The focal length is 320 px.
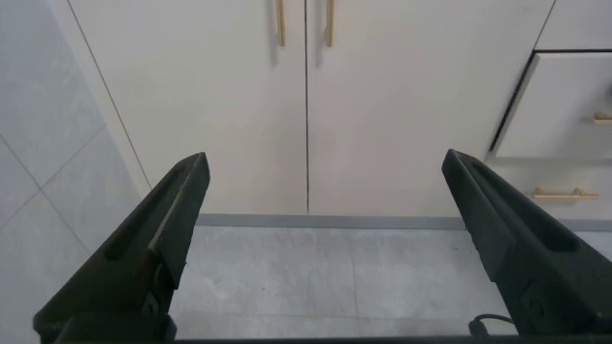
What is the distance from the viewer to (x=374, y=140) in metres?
0.725

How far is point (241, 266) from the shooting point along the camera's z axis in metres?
0.896

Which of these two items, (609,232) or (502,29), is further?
(609,232)

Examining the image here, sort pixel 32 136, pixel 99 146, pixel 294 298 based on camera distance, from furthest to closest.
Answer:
pixel 294 298 → pixel 99 146 → pixel 32 136

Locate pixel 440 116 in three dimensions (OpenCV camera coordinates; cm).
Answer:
(29.0, -11.9, 68.0)

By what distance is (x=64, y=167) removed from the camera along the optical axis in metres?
0.578

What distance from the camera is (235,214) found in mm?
972

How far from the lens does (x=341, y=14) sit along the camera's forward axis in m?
0.552

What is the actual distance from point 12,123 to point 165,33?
0.282 metres

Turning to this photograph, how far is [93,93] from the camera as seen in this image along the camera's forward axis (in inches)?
25.47

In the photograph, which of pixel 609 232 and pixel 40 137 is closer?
pixel 40 137

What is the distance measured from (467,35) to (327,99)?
0.922 feet

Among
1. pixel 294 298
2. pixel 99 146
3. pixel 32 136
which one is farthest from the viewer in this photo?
pixel 294 298

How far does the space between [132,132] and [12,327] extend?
40.8 centimetres

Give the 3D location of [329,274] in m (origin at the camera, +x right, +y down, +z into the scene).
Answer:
(0.065, 0.287, 0.878)

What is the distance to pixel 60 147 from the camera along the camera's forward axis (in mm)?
569

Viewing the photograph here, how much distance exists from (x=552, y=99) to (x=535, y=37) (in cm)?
16.1

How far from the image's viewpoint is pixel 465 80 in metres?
0.625

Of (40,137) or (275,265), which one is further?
(275,265)

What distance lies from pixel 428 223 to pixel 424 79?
0.515 m

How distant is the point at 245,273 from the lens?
88.0 cm

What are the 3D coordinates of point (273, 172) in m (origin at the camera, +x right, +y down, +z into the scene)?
(-0.082, 0.000, 0.789)

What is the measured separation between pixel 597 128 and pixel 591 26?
263mm
